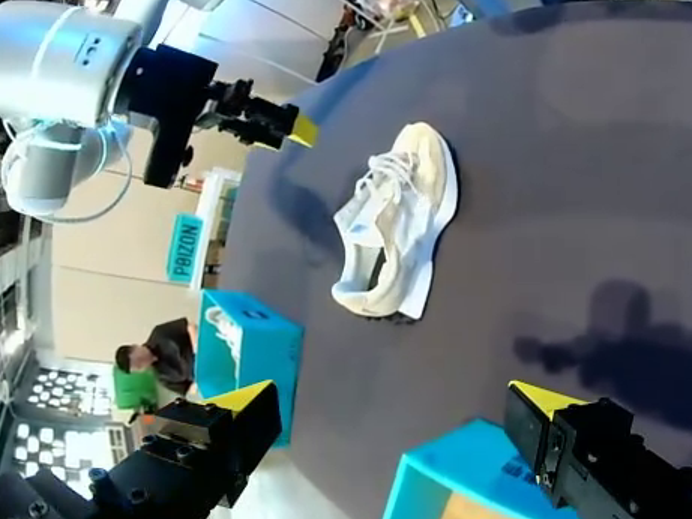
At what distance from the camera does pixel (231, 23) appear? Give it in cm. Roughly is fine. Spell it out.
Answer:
one hundred eighty-one centimetres
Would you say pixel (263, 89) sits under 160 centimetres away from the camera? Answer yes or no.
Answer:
no
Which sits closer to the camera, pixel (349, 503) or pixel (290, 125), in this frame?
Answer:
pixel (290, 125)
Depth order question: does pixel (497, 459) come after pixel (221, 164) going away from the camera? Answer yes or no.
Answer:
no
